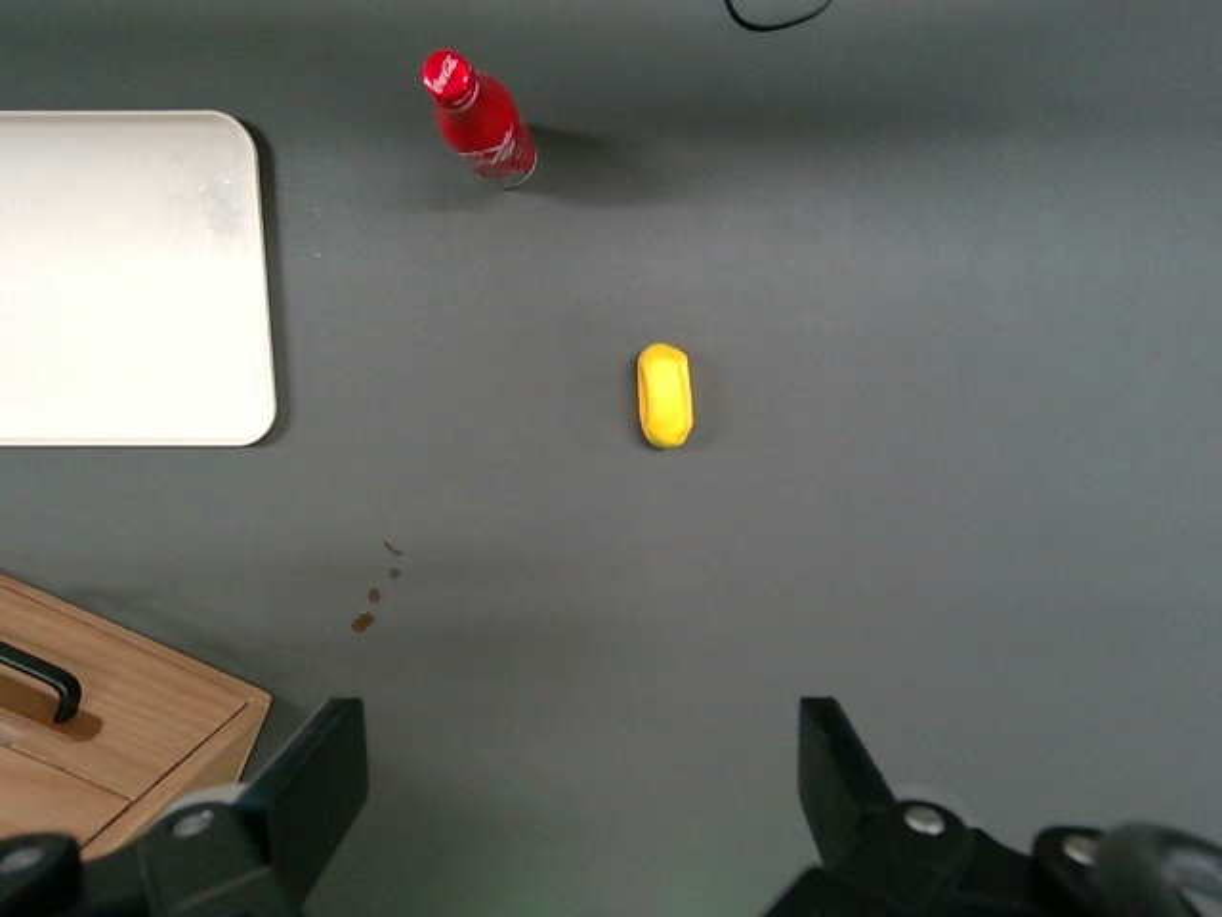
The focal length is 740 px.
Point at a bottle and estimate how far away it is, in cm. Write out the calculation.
Pixel: (482, 125)
Opposite edges: (450, 145), (505, 89)
Apparent size = √((505 − 450)² + (145 − 89)²) = 78 px
True size ≈ 4.9 cm
Distance from the camera = focal length × true size ÷ apparent size = 740 × 4.9 ÷ 78 = 46.5 cm
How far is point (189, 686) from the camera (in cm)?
62.2
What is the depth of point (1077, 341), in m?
0.606
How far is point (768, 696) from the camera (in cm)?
65.7
